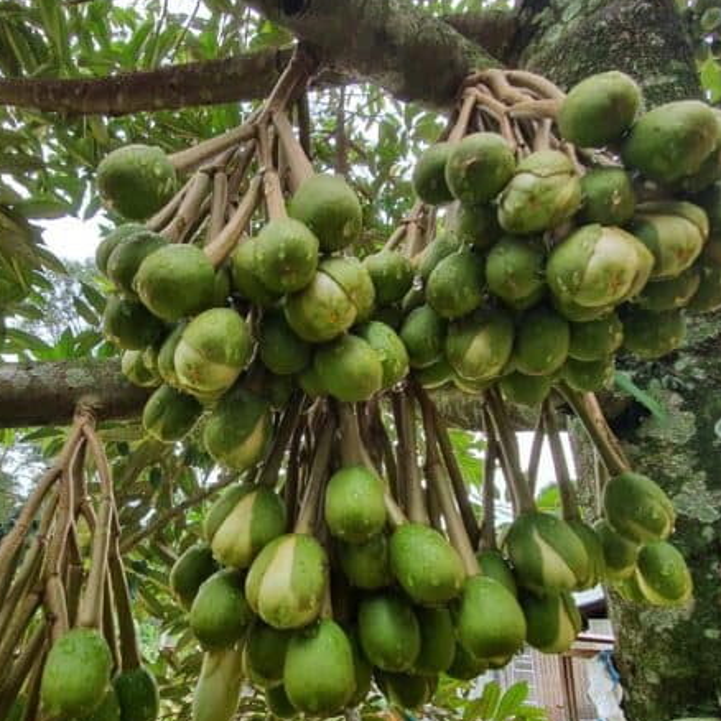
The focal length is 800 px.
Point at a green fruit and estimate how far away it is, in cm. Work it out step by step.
Position in the image: (596, 270)
Endpoints: (552, 293), (646, 247)
Apparent span = sqrt((646 - 552)^2 + (293 - 247)^2) = 105 px
Real span ≈ 3.3 cm
Depth = focal length * real span / apparent span = 800 * 3.3 / 105 = 25.1 cm
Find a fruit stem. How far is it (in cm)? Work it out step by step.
Position in the image: (409, 456)
Endpoints: (400, 392), (417, 522)
Apparent span = sqrt((417 - 400)^2 + (522 - 392)^2) = 131 px
Real span ≈ 5.2 cm
Depth = focal length * real span / apparent span = 800 * 5.2 / 131 = 31.8 cm
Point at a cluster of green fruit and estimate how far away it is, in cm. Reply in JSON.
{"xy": [578, 244], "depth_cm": 25.9}
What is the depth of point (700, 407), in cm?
38.0
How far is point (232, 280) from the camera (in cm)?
28.6
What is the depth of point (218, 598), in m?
0.288
